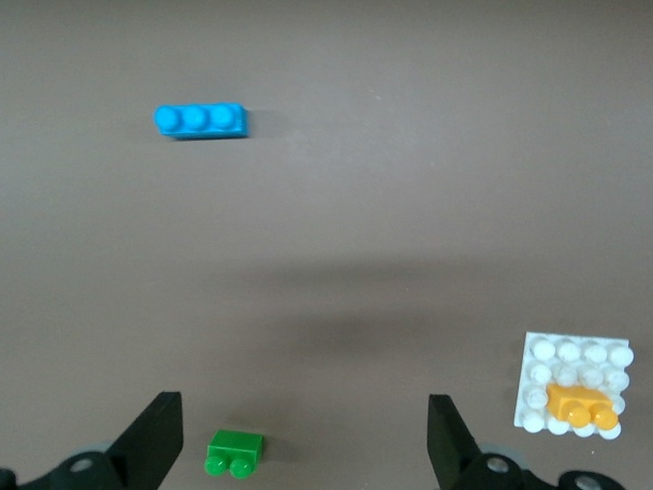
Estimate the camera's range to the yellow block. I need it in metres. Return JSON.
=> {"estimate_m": 0.478}
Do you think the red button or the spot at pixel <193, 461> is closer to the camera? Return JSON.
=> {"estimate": null}
